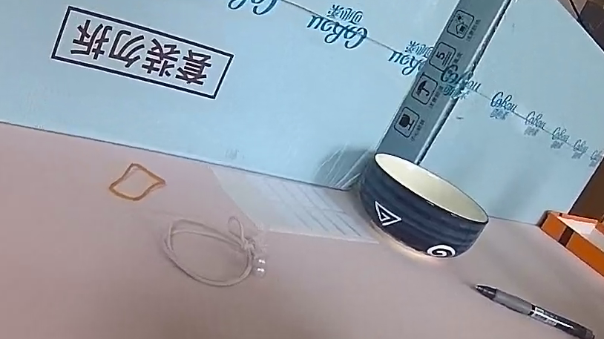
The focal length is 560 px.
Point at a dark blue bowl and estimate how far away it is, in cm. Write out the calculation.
Position in the image: (415, 206)
Opposite edges: (361, 177), (475, 240)
Span in pixels = √((475 − 361)² + (240 − 177)²) = 130 px
True span ≈ 10.8 cm
Depth = focal length × true span / span in pixels = 560 × 10.8 / 130 = 46.5 cm
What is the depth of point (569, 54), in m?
0.637
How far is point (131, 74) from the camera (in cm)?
35.0
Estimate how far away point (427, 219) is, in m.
0.437
